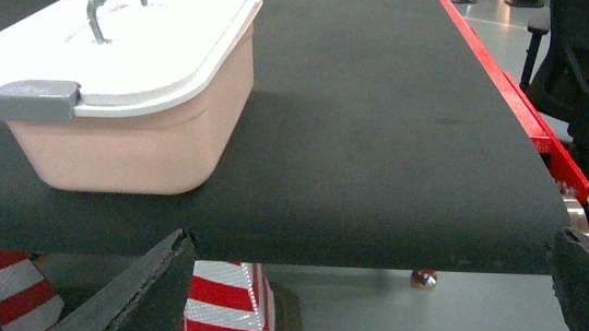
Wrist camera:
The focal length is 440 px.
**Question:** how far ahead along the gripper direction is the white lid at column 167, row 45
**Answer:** approximately 13.0in

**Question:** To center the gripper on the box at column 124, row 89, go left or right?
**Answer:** left

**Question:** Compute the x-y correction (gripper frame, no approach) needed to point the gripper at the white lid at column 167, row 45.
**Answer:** left: 6.7in; down: 2.3in

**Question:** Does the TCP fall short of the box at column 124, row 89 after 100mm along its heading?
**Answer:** yes

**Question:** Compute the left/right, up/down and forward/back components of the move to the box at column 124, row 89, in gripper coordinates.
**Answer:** left: 7.0in; down: 2.7in; forward: 9.6in

